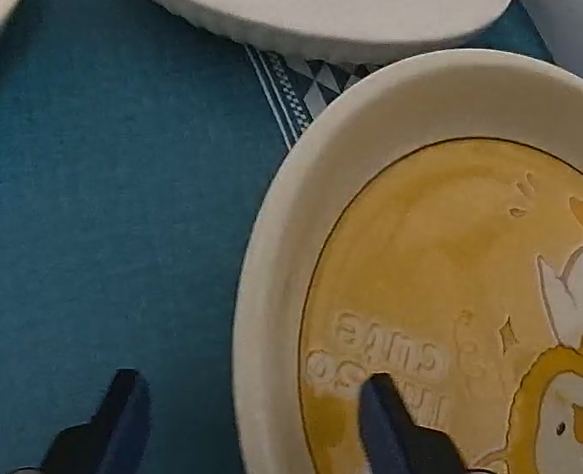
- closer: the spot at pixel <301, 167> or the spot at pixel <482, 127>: The spot at pixel <301, 167>.
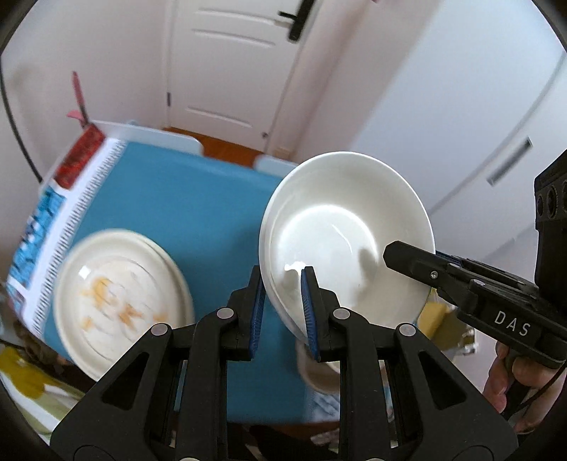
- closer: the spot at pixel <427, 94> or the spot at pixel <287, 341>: The spot at pixel <287, 341>.
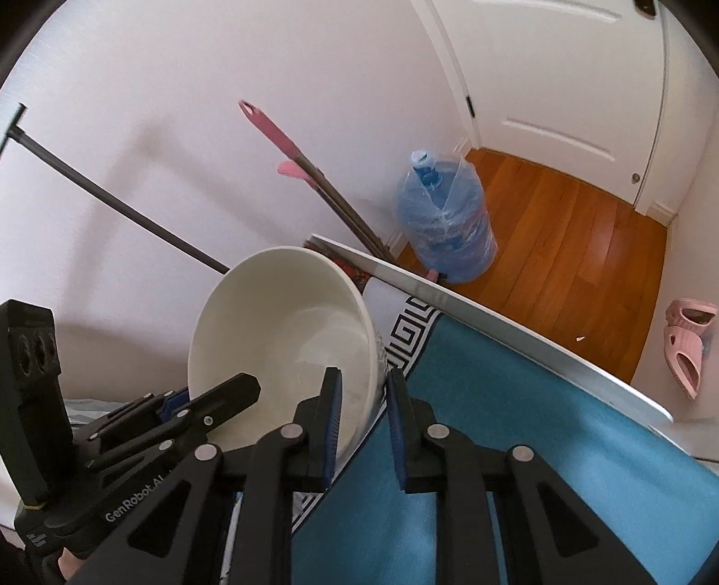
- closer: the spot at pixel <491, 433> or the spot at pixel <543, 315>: The spot at pixel <491, 433>.
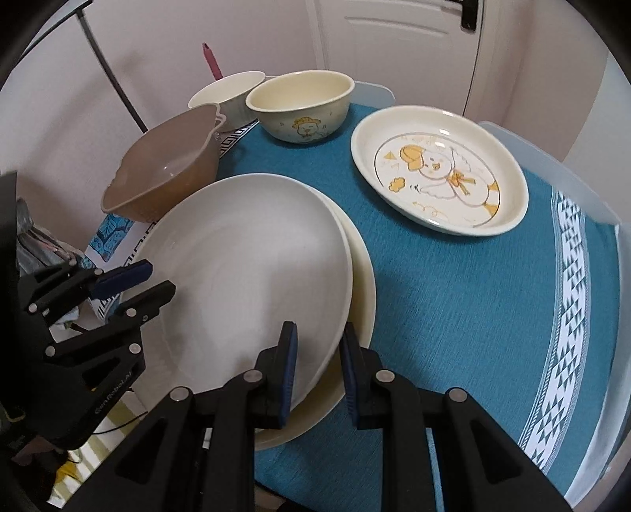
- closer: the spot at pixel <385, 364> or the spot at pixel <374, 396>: The spot at pixel <374, 396>.
